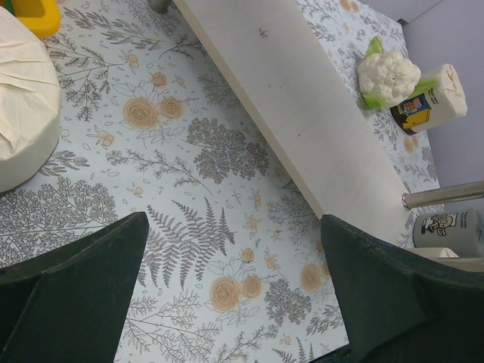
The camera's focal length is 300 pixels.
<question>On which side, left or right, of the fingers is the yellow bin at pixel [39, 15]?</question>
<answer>left</answer>
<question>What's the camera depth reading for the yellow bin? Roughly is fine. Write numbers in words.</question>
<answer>twenty-six centimetres</answer>
